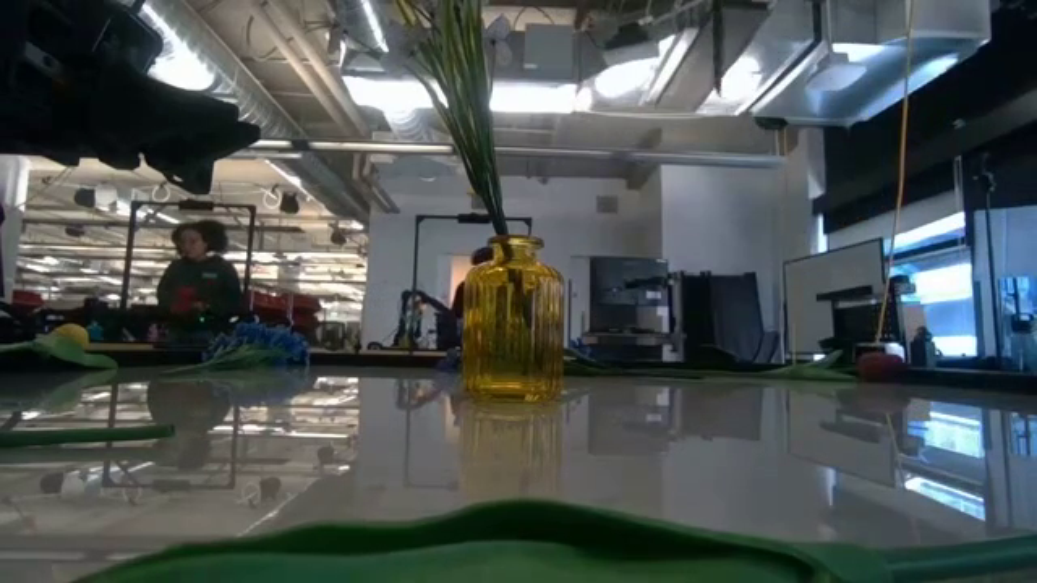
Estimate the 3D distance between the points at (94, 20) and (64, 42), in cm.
2.5
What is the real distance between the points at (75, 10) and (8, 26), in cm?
9.3
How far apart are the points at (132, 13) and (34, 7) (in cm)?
9.6
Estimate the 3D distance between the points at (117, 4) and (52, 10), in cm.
7.3
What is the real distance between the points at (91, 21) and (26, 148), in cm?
9.8
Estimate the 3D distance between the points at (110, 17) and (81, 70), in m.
0.062
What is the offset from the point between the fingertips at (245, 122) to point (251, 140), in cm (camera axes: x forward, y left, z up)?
1.4, 0.2, -0.9
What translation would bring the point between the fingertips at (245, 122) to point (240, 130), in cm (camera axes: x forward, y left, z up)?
1.4, 1.1, -0.2
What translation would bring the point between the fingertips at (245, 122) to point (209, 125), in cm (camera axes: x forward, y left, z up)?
-1.8, 1.5, -0.8
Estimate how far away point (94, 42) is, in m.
0.356
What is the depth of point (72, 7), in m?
0.357
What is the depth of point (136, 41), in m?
0.387
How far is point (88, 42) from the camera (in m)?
0.355
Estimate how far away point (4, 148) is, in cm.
36.7
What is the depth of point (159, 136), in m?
0.350
